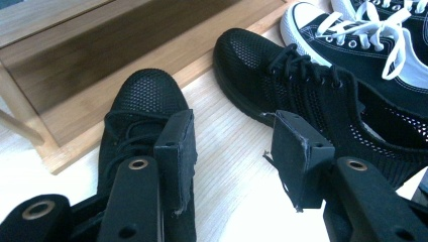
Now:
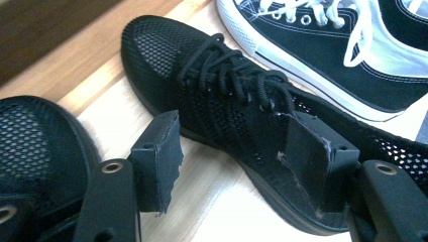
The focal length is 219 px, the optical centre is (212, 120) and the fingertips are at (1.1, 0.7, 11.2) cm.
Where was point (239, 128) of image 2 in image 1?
[312, 101]
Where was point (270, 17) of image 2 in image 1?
[323, 40]
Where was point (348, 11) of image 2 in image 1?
[387, 39]
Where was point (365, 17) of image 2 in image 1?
[401, 44]
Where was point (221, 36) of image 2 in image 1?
[294, 46]
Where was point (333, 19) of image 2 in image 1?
[375, 44]
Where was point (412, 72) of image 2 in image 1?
out of view
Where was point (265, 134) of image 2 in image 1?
[333, 104]
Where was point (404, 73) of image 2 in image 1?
out of view
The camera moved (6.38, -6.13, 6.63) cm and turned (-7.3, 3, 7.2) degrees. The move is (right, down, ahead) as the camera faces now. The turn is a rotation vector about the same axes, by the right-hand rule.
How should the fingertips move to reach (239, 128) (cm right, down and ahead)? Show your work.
Match in image 1: (312, 101)
Lens distortion: small
Corrected for the turn = (312, 101) rotated by (7.3, -3, -7.2) degrees = (296, 61)
Parallax in y = 61 - 128 = -67 px
Pixels from centre = 61 - 120 = -59 px
Depth = (focal length * move down - pixels from centre * move ahead) / parallax = (219 * (-6.13) - (-59) * 6.63) / (-67) = (-1342.47 - (-391.17)) / (-67) = -951.3 / (-67) = 14.2 cm
Right of the camera = (x - centre x) * depth / focal length = (239 - 212) * 14.2 / 219 = 1.8 cm
Down from the camera = (y - centre y) * depth / focal length = (128 - 120) * 14.2 / 219 = 0.5 cm
From the fingertips = (right, down, depth) - fingertips = (1.8, 0.5, 14.2) - (1.1, 0.7, 11.2) = (0.7, -0.2, 3.0) cm
Between the fingers? no
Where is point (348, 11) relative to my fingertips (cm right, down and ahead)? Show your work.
Match in image 1: (387, 39)
Lens distortion: small
Corrected for the turn = (387, 39) rotated by (7.3, -3, -7.2) degrees = (366, -12)
Parallax in y = -12 - 11 = -23 px
Pixels from centre = -12 - 120 = -132 px
Depth = (focal length * move down - pixels from centre * move ahead) / parallax = (219 * (-6.13) - (-132) * 6.63) / (-23) = (-1342.47 - (-875.16)) / (-23) = -467.31 / (-23) = 20.3 cm
Right of the camera: about 12.8 cm
Down from the camera: about -10.3 cm
From the fingertips = (right, down, depth) - fingertips = (12.8, -10.3, 20.3) - (1.1, 0.7, 11.2) = (11.7, -11.0, 9.1) cm
Between the fingers? no
